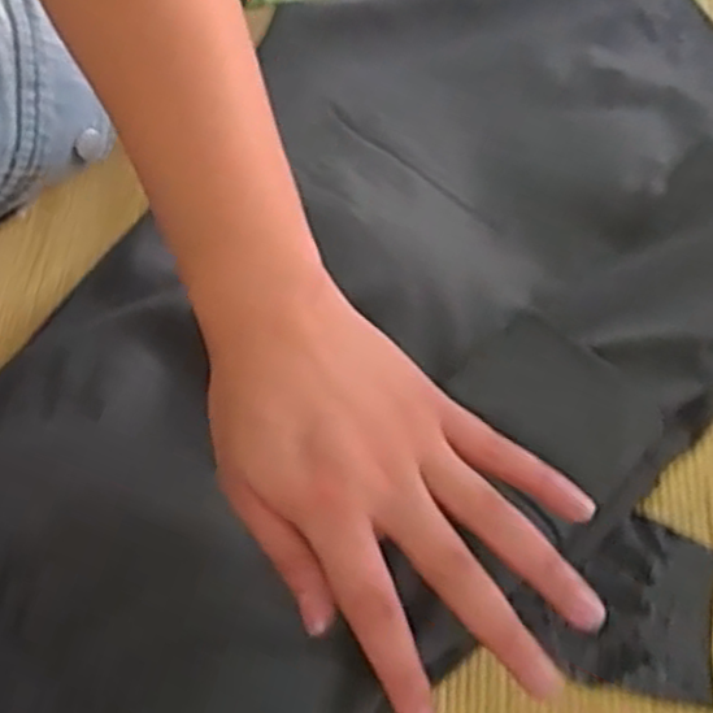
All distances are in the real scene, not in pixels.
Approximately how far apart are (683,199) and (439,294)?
0.133 meters

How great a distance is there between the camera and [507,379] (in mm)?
427

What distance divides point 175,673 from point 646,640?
20.0 centimetres

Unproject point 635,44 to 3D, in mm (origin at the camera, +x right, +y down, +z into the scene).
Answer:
(154, -178, 524)

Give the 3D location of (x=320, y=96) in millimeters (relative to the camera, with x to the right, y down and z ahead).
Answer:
(-22, -149, 497)

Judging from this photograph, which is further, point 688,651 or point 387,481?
point 688,651

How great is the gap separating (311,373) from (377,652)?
0.327 feet

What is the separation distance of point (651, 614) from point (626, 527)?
3.7 cm

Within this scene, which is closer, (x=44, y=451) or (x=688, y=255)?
(x=44, y=451)

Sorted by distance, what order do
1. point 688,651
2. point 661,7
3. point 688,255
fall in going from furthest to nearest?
point 661,7, point 688,255, point 688,651

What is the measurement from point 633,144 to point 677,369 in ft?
0.432

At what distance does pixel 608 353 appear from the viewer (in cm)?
43.2

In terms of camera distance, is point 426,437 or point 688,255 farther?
point 688,255

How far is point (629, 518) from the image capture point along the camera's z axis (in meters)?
0.430

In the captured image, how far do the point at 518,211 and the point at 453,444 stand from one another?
0.579ft

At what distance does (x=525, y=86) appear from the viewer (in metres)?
0.509

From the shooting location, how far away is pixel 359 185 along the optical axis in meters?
0.478

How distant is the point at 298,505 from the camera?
0.324 meters

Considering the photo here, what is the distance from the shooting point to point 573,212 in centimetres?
47.6

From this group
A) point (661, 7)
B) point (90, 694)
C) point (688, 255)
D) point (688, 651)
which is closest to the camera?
point (90, 694)

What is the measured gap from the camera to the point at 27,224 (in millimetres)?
511

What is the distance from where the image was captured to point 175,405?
425mm

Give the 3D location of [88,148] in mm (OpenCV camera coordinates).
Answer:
(-149, -116, 466)
